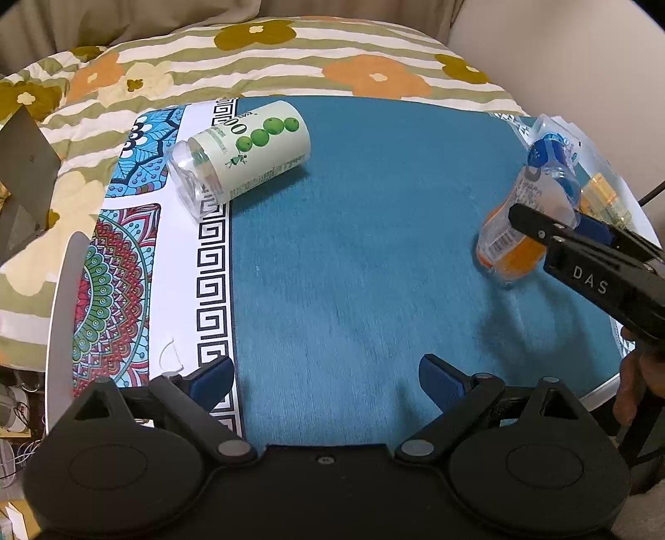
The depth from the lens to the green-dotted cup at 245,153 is 203mm.
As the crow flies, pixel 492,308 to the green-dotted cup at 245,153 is 229mm.
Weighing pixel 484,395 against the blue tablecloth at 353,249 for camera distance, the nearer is pixel 484,395.
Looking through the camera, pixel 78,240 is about 185mm away.
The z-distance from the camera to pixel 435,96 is 675mm.
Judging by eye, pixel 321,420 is 185mm from the camera.
